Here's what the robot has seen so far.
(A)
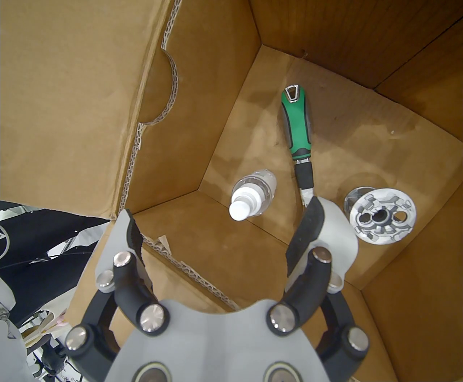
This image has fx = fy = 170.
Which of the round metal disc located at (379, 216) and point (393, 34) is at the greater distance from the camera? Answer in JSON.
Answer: {"answer": "round metal disc located at (379, 216)"}
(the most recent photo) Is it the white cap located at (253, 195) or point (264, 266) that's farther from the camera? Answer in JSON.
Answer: {"answer": "point (264, 266)"}
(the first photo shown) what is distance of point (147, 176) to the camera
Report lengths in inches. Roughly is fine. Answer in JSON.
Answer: {"answer_in": 6}
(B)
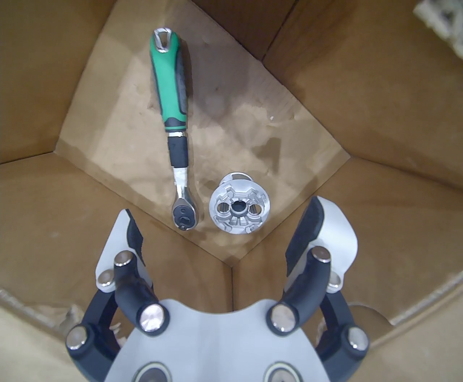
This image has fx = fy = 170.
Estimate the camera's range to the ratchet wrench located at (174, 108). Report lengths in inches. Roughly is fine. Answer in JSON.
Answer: {"answer_in": 7}
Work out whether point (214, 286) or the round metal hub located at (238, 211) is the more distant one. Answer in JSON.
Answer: {"answer": "point (214, 286)"}
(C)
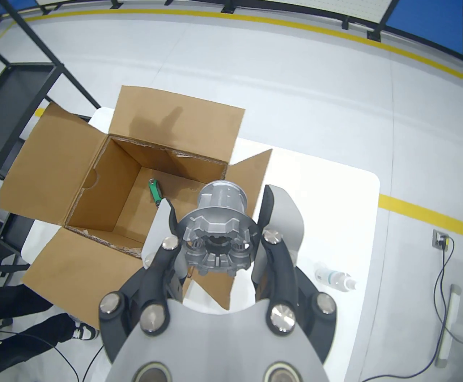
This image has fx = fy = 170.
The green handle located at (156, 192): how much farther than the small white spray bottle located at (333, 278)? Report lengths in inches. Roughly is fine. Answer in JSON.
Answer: {"answer_in": 5}
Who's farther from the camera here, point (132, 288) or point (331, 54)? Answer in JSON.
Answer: {"answer": "point (331, 54)"}
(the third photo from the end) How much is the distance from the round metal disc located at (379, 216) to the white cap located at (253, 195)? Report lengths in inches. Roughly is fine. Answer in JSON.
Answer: {"answer_in": 6}
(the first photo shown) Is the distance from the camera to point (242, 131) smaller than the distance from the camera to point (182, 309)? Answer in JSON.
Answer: {"answer": false}
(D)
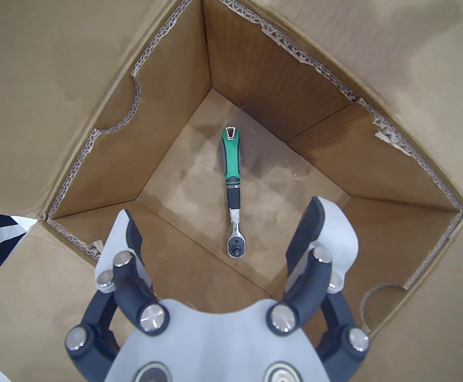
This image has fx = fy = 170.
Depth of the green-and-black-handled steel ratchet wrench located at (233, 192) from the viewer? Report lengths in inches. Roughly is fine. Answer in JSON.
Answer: {"answer_in": 11}
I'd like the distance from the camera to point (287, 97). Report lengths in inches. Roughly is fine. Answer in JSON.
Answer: {"answer_in": 7}
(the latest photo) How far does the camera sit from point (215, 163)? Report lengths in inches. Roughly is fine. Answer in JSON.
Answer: {"answer_in": 11}
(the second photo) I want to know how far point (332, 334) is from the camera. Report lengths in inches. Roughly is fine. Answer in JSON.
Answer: {"answer_in": 3}
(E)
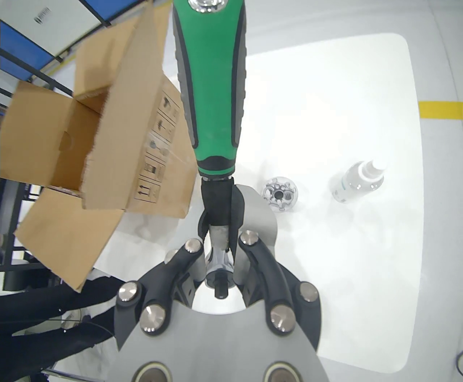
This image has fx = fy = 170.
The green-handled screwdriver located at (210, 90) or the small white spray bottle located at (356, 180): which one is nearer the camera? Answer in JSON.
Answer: {"answer": "green-handled screwdriver"}
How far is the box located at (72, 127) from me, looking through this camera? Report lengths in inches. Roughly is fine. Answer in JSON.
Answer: {"answer_in": 17}
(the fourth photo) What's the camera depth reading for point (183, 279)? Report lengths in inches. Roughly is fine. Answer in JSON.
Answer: {"answer_in": 8}
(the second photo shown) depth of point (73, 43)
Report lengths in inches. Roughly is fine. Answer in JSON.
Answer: {"answer_in": 6}
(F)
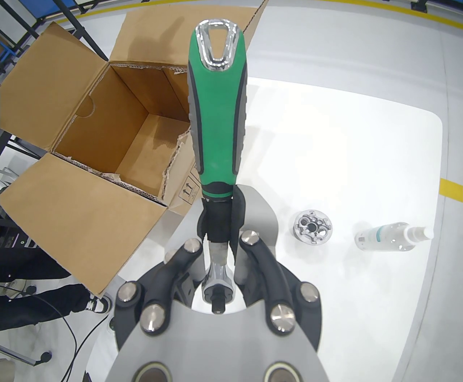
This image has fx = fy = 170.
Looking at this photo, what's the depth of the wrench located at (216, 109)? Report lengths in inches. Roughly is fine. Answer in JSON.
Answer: {"answer_in": 3}
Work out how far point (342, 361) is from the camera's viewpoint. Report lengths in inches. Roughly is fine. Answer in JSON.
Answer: {"answer_in": 10}
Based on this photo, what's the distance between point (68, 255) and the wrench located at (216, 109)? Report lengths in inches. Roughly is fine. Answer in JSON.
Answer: {"answer_in": 10}
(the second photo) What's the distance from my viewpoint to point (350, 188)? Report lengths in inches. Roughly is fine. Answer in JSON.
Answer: {"answer_in": 7}
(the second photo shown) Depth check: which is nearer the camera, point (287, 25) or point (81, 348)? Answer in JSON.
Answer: {"answer": "point (81, 348)"}
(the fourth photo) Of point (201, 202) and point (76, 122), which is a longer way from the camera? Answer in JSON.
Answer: {"answer": "point (201, 202)"}
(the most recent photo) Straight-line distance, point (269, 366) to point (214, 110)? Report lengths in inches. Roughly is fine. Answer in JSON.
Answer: {"answer_in": 4}
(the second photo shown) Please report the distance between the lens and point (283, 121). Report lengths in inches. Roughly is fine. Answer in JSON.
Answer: {"answer_in": 7}
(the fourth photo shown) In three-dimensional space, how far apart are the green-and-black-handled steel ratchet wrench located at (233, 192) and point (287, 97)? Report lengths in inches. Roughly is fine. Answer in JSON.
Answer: {"answer_in": 6}
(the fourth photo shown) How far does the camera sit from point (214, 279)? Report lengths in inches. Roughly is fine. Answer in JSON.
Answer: {"answer_in": 9}
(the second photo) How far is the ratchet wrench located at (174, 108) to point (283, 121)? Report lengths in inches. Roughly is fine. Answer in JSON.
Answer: {"answer_in": 5}
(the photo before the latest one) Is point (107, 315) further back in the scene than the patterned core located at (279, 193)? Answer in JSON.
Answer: {"answer": true}
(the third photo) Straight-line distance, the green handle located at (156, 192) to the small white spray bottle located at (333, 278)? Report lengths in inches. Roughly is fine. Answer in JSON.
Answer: {"answer_in": 19}
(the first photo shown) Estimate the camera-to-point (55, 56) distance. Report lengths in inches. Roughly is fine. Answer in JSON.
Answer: {"answer_in": 4}
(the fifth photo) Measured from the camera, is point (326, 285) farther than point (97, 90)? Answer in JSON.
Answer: {"answer": false}
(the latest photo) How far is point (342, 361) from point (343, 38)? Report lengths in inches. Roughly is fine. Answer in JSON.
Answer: {"answer_in": 77}
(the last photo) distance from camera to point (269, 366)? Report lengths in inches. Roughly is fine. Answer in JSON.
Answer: {"answer_in": 2}
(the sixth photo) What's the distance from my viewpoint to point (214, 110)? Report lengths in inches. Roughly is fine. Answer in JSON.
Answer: {"answer_in": 3}
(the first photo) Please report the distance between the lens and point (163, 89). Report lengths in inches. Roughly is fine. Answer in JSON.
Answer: {"answer_in": 5}
